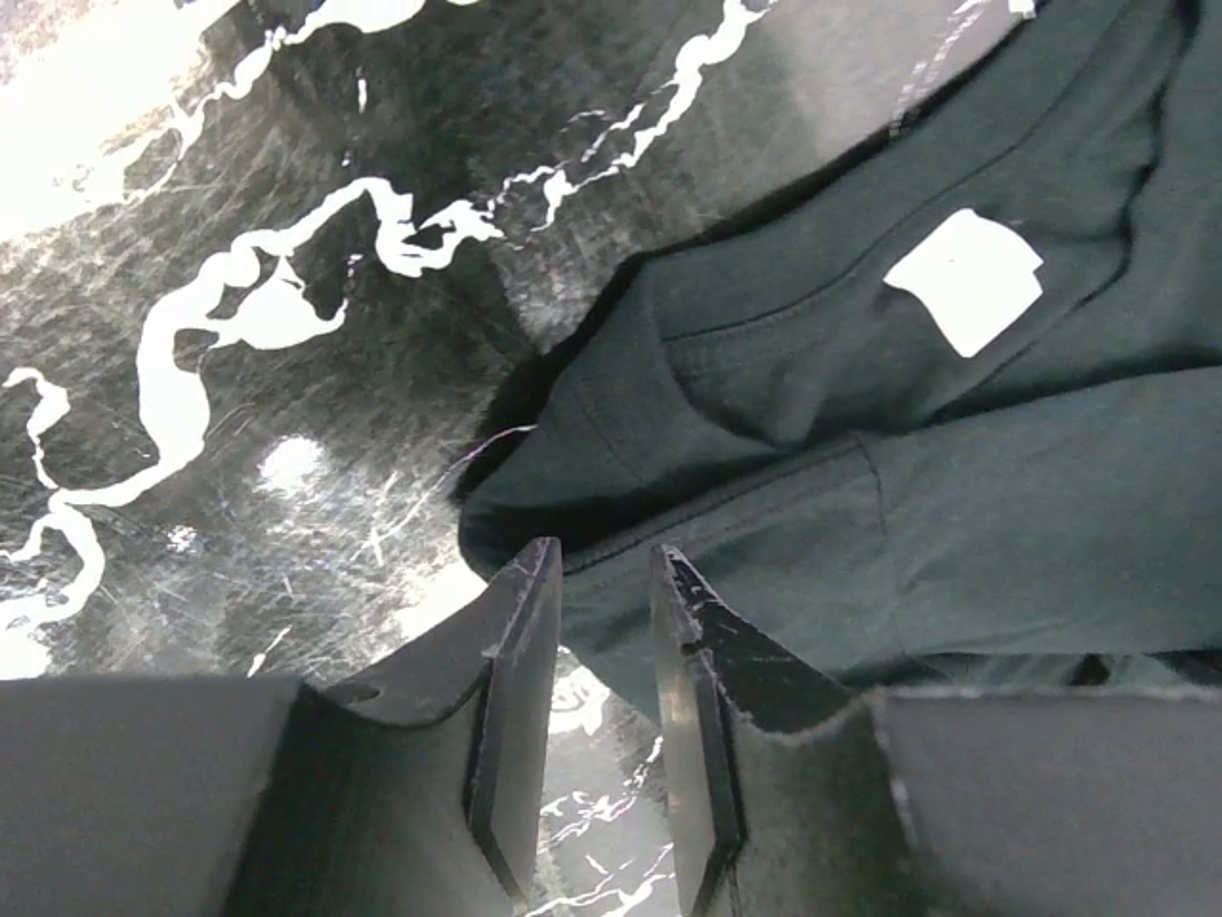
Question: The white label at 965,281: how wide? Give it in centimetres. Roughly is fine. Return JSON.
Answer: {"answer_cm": 3}

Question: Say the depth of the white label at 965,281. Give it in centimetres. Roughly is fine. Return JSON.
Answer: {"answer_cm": 19}

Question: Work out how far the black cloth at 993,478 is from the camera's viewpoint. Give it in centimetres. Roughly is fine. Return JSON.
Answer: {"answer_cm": 21}

